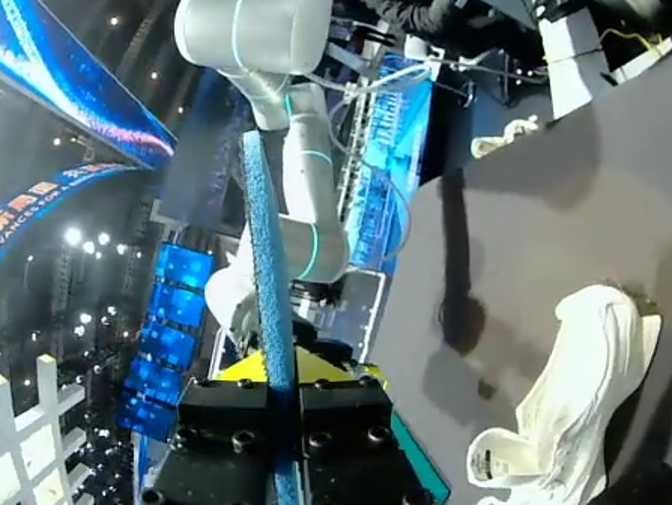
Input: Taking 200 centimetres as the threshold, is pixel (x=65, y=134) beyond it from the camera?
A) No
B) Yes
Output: B)
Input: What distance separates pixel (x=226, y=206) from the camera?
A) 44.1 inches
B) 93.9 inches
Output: B)
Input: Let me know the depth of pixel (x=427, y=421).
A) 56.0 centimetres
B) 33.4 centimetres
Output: A)
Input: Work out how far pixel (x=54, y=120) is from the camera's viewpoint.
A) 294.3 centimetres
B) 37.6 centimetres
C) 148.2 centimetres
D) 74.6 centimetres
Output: A)
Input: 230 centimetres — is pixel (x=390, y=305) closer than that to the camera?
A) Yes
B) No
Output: A)
